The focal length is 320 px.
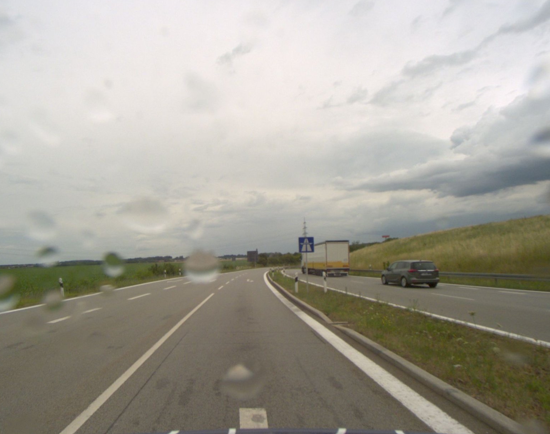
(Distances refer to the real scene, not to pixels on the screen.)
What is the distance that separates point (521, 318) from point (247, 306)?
8.22 metres

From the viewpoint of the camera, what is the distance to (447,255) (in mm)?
36754

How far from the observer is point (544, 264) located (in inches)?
971

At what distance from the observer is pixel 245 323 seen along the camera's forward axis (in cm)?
848

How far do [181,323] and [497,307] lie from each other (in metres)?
10.6

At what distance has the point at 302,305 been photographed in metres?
11.6

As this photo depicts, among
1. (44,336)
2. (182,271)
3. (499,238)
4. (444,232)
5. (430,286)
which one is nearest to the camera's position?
(44,336)

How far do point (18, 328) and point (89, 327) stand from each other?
6.59ft

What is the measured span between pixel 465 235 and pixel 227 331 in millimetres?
46700

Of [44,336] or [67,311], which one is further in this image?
[67,311]

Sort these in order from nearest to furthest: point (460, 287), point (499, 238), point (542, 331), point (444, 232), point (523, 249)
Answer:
1. point (542, 331)
2. point (460, 287)
3. point (523, 249)
4. point (499, 238)
5. point (444, 232)

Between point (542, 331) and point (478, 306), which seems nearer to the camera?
point (542, 331)

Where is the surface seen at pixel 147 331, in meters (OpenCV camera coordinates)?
(-3.20, 2.82, 7.41)

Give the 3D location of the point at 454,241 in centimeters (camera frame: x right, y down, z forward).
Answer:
(2210, 345, 4428)

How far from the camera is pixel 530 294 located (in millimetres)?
16757

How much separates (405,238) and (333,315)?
197 ft

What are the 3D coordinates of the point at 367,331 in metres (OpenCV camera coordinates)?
(2.05, 2.60, 7.40)

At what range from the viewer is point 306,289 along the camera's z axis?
19558 millimetres

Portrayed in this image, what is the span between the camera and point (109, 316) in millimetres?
9464

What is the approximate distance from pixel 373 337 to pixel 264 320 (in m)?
3.22

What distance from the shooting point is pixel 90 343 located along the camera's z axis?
6160 mm

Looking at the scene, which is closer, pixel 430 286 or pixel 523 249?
pixel 430 286

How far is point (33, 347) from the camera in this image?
5715 mm
